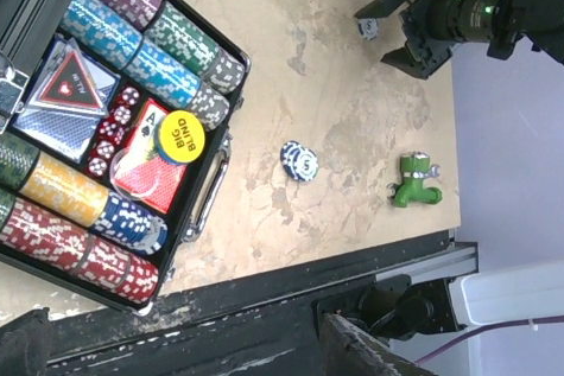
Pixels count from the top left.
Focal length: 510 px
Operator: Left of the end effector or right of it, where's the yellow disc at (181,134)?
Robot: left
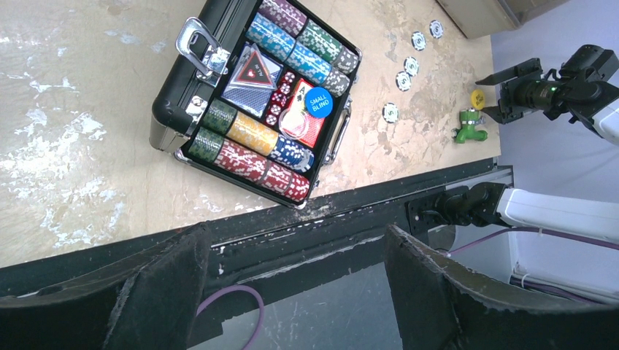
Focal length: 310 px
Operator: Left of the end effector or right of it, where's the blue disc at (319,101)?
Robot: right
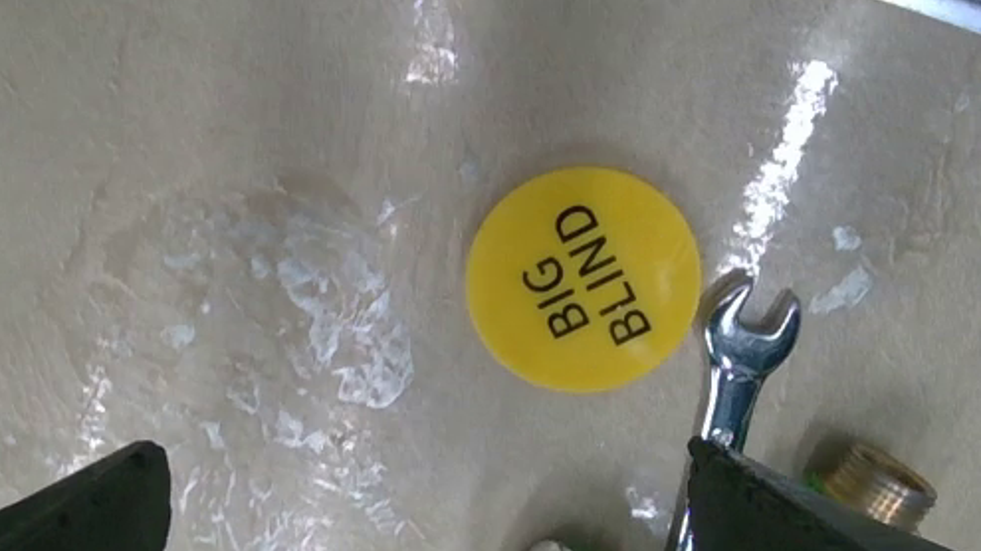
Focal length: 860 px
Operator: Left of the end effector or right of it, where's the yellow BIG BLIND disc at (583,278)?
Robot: right
